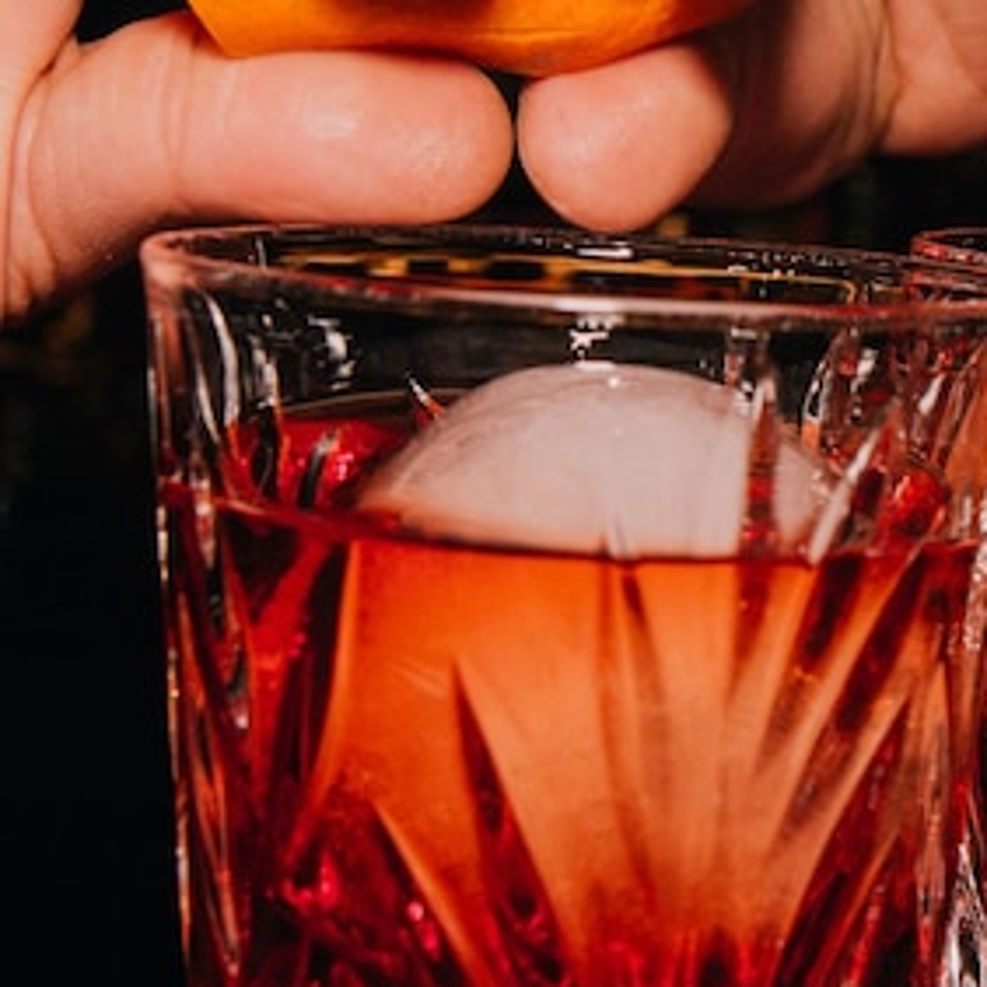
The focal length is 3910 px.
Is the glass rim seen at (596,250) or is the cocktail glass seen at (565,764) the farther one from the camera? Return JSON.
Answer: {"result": "glass rim"}
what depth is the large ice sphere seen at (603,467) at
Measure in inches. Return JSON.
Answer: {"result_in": 13.6}
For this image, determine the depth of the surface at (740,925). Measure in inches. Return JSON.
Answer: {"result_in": 14.0}
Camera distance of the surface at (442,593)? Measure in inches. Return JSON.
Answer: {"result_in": 13.7}
